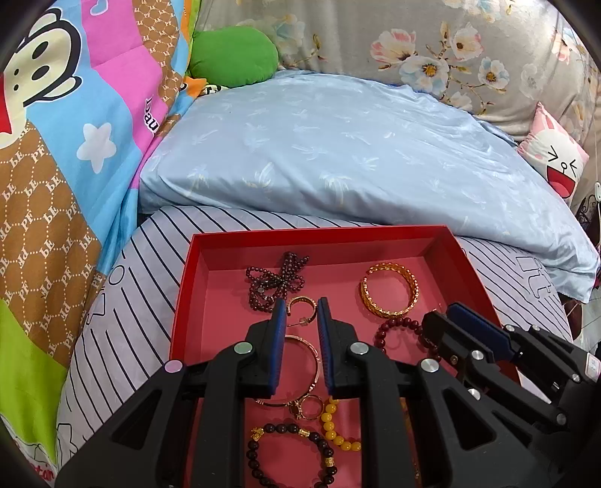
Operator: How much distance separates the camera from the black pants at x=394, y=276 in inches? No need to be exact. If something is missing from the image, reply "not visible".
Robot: not visible
